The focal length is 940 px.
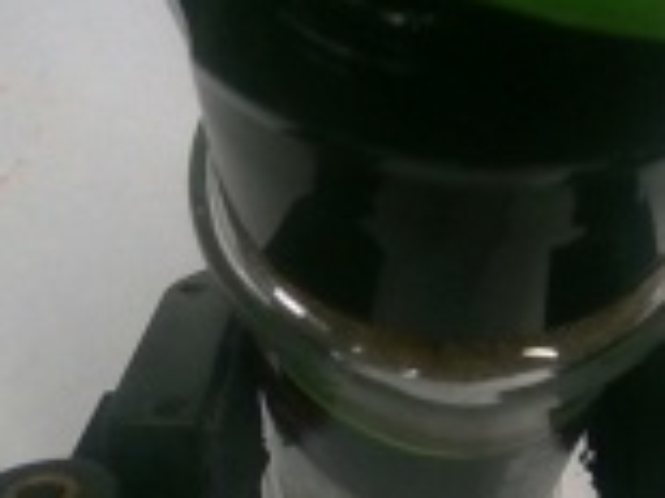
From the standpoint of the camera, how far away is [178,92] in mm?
185

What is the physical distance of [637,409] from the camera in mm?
86

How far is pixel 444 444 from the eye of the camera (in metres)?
0.064

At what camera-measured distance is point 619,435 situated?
0.091 meters

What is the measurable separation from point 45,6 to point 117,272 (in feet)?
0.230

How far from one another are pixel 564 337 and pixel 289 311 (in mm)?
17

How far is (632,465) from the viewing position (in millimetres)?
88

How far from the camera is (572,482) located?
0.445 ft

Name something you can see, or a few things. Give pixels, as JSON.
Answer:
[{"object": "small glass jar", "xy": [414, 418]}]

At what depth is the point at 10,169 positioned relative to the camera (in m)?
0.175

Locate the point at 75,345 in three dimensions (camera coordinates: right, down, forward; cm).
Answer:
(-4.2, 1.6, 15.4)

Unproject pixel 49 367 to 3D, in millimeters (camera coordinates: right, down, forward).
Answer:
(-46, 19, 152)

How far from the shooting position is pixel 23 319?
15.7cm
